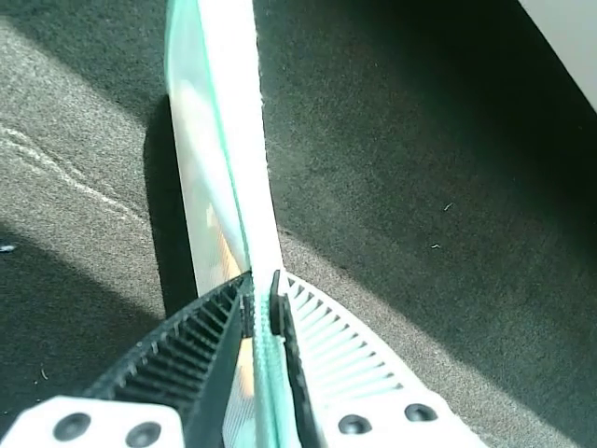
Query: Need to know the nearer one: the point at 555,406 or the point at 423,401.
1. the point at 423,401
2. the point at 555,406
Result: 1
Query: The point at 344,336 — depth?
1. 3 centimeters
2. 11 centimeters
3. 2 centimeters
4. 6 centimeters
Result: 2
Query: What's the additional depth of the point at 320,221 compared with the point at 186,211?
1. 2 centimeters
2. 4 centimeters
3. 8 centimeters
4. 16 centimeters
Result: 2
Query: distance from the point at 555,406 to the point at 320,221?
1. 32 centimeters
2. 12 centimeters
3. 20 centimeters
Result: 1
Query: Looking at this photo, what's the depth of the point at 181,264?
1. 14 centimeters
2. 27 centimeters
Result: 2
Query: Say the depth of the point at 306,99.
1. 30 centimeters
2. 51 centimeters
Result: 1
